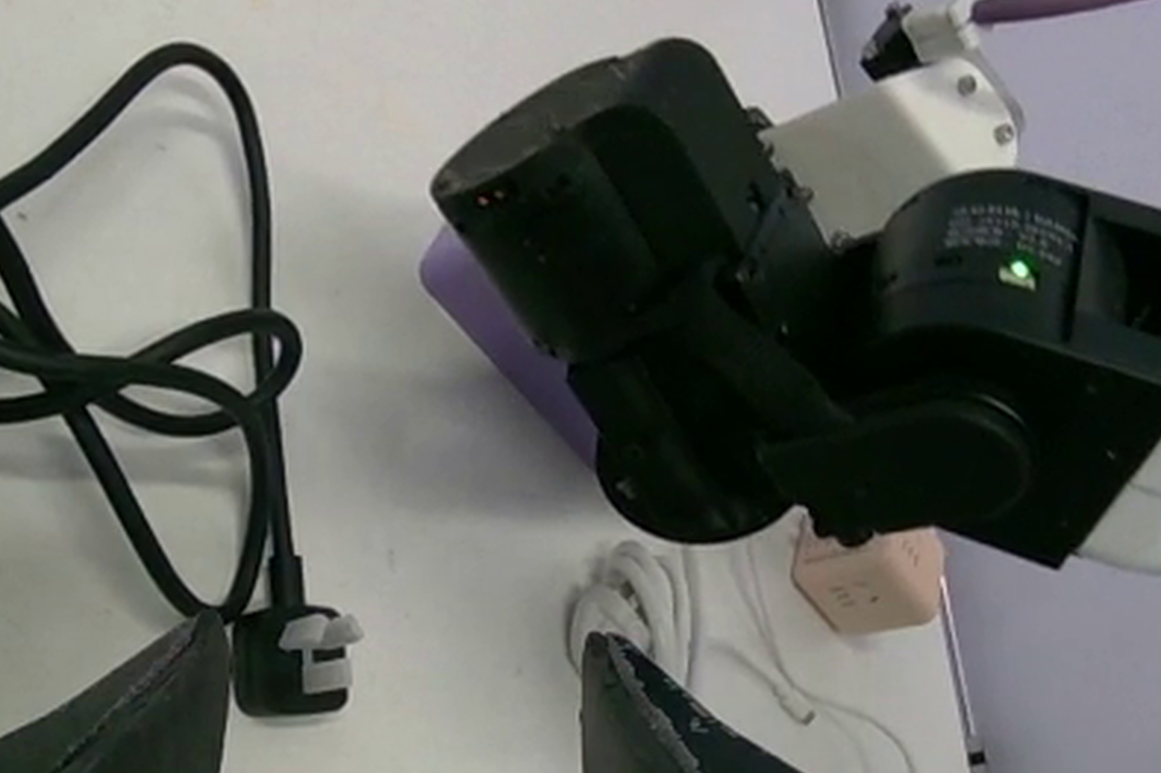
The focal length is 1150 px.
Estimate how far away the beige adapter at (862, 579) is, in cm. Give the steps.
Physical size: about 7.5 cm
Opposite edges: (791, 575), (938, 585)
Size in the image = sqrt((938 - 791)^2 + (585 - 575)^2) = 147 px
Depth = focal length * physical size / size in the image = 1150 * 7.5 / 147 = 58.7 cm
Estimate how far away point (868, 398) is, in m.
0.250
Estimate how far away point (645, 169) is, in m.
0.256
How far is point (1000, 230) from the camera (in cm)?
24.8
